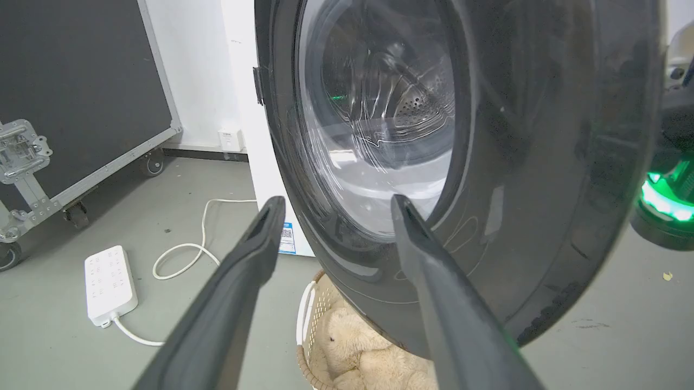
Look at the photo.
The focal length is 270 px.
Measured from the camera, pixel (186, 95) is 109.8 cm away.
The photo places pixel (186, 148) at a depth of 123.1 cm.
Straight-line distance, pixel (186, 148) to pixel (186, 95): 25.6 cm.
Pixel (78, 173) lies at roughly 75.6 cm from the camera.
